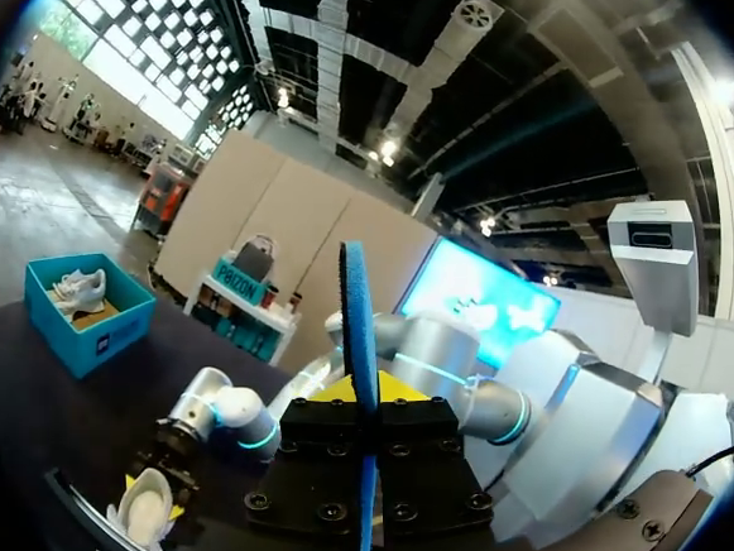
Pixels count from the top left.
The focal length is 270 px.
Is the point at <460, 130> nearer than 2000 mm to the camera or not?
no

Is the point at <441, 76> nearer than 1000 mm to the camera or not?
no

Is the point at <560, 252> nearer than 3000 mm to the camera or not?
no

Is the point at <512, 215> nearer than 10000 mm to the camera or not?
yes

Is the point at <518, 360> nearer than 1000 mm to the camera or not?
yes

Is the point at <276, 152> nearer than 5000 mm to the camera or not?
yes

